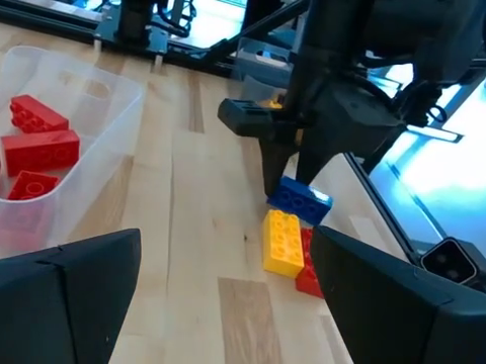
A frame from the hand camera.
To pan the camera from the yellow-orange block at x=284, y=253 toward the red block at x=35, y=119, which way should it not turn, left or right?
Right.
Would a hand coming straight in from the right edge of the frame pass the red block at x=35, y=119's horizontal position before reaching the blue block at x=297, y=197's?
No.
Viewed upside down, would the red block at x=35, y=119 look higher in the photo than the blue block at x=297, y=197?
No.
